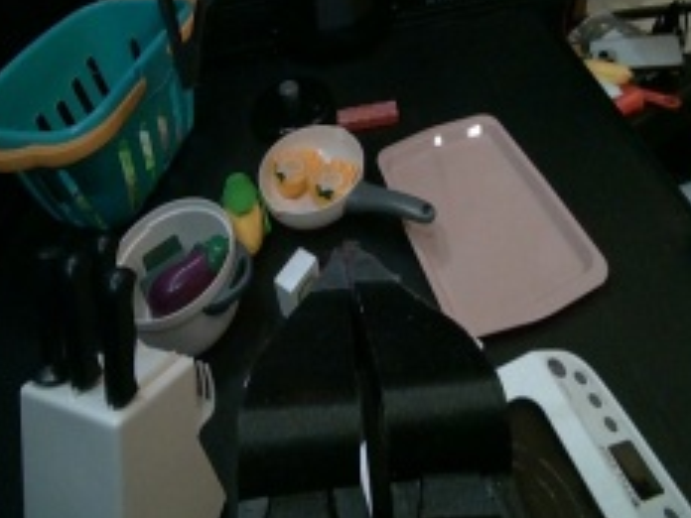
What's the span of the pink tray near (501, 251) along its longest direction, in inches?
7.9 in

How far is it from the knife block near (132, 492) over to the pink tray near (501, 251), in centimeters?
31.7 cm

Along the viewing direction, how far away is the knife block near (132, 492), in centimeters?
23.2 cm

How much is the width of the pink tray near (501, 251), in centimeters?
13.2 cm

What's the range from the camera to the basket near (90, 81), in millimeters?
590 mm

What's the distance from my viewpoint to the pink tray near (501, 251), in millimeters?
413 mm

